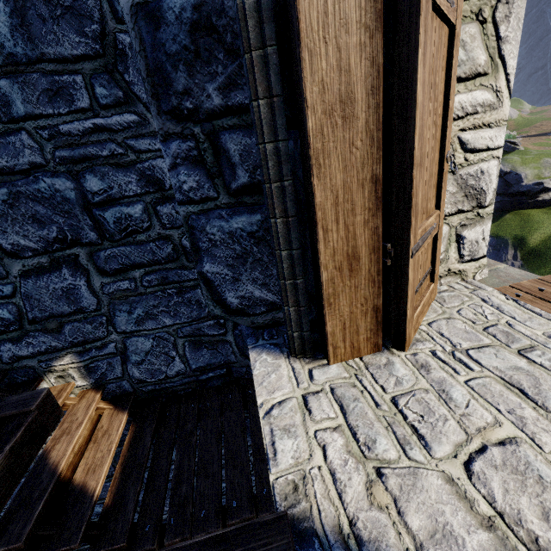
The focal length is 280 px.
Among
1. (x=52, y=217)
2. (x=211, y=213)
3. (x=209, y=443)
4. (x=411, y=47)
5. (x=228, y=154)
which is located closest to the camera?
(x=411, y=47)

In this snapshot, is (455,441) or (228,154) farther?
(228,154)

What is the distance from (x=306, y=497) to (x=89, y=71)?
377 centimetres

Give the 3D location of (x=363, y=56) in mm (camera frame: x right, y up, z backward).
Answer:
(369, 917, -1153)

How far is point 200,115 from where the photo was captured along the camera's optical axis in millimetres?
1581

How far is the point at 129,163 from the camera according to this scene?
2994mm

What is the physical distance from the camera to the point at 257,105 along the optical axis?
50.3 inches

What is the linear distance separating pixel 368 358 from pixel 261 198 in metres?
1.23

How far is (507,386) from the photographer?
4.56 feet

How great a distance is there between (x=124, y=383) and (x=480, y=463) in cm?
422

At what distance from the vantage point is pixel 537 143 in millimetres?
51656

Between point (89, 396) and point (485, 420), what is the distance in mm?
4395

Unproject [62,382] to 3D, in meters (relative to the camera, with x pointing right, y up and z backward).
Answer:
(-2.92, -1.47, -3.78)

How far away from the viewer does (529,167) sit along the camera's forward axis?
125 feet

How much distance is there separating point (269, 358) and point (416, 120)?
156 cm

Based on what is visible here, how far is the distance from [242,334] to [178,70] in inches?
121

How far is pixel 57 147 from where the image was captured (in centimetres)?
283

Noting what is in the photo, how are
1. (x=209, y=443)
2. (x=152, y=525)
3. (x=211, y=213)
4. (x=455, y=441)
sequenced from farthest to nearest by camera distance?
(x=209, y=443)
(x=152, y=525)
(x=211, y=213)
(x=455, y=441)

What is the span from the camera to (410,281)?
4.98 feet

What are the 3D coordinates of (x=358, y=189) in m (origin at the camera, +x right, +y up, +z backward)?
(0.41, 0.42, -1.36)

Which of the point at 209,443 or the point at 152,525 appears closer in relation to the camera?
the point at 152,525

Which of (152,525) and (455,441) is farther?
(152,525)

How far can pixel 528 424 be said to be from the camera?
3.95 ft
